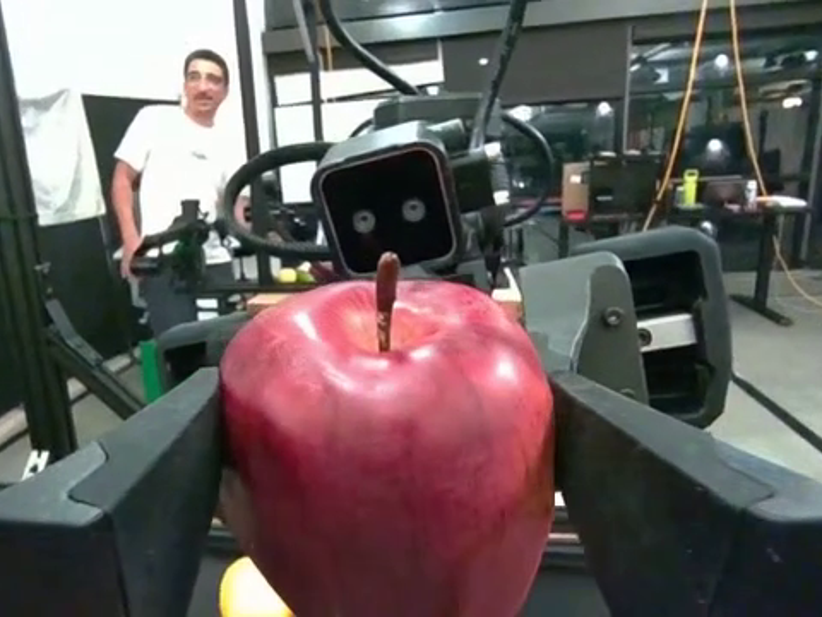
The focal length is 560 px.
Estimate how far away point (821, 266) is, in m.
4.260
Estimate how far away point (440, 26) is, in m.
4.296
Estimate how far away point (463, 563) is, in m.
0.085
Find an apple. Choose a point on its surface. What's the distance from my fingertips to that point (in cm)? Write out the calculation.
Where the fingertips would meet: at (400, 400), depth ≈ 10.9 cm
Apple: at (389, 489), depth ≈ 8.3 cm
Ahead = object depth - fingertip depth = 8.3 - 10.9 = -2.6 cm
Right of the fingertips ≈ -0.4 cm
Down from the fingertips ≈ 0.9 cm
Distance = sqrt(ahead^2 + right^2 + down^2) = sqrt((-2.6)^2 + (-0.4)^2 + 0.9^2) = 2.8 cm
